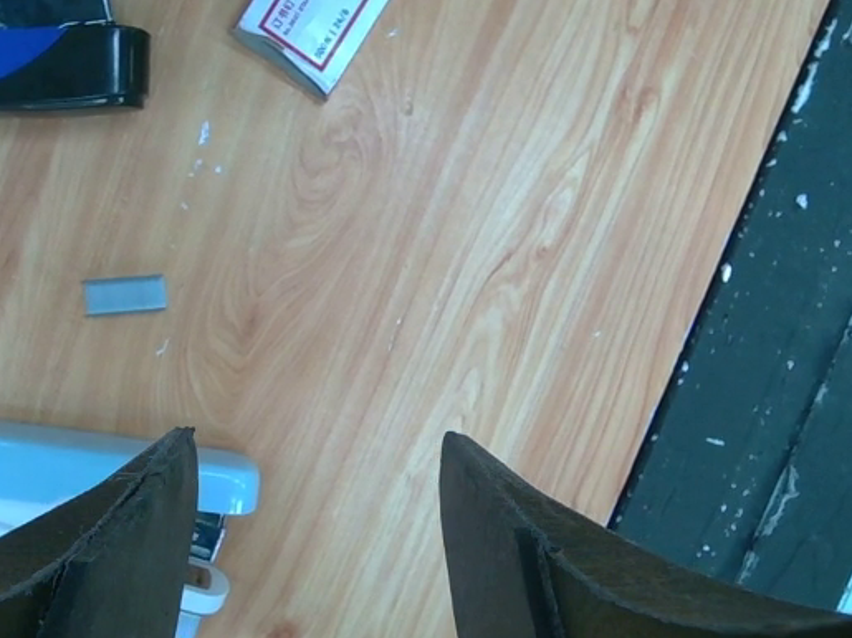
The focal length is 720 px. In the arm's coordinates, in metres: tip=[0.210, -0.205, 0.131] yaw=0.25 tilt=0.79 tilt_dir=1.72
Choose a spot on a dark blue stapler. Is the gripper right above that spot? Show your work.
Dark blue stapler: pixel (10, 43)
Spot straight below the gripper: (283, 374)
Offset right in the image ≈ -0.087 m
Offset up in the image ≈ 0.108 m
Image right, in the arm's axes = (cos(yaw), sin(yaw)) = (cos(0.25), sin(0.25)) = (0.969, 0.247)
Image up, in the arm's axes = (-sin(yaw), cos(yaw)) = (-0.247, 0.969)
Move = offset right * image right + offset up * image up = -0.087 * (0.969, 0.247) + 0.108 * (-0.247, 0.969) = (-0.111, 0.083) m
Goal = tip + move = (0.210, -0.205) + (-0.111, 0.083) = (0.099, -0.122) m
Length of the move = sqrt((-0.111)^2 + 0.083^2) = 0.139 m
Lined up (within 0.02 m)? 0.139 >= 0.02, so no
